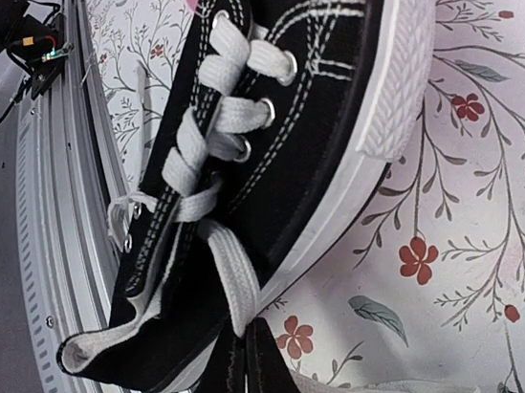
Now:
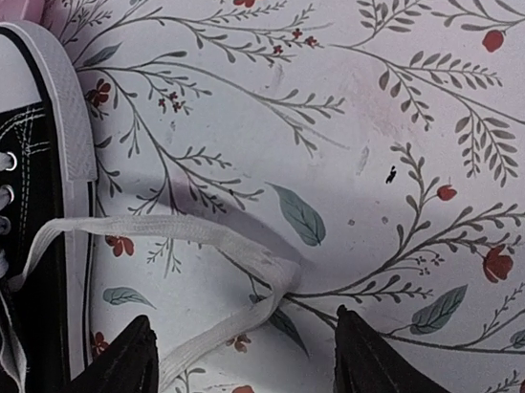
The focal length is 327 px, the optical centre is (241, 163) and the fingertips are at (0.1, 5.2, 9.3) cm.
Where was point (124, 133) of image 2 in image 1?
[483, 169]
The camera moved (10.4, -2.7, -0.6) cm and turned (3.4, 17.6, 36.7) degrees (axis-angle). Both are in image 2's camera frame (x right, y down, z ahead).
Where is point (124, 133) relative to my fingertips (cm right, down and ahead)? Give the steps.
Match in image 1: (483, 169)
Lens distortion: too large to triangulate
Estimated depth ~ 14.4 cm
Right of the camera ~ -5.4 cm
Down from the camera ~ -1.4 cm
From the fingertips = (right, down, depth) - fingertips = (-5.4, -1.4, 14.4) - (0.1, 5.2, 9.3) = (-5.5, -6.6, 5.1) cm
Between the fingers? no
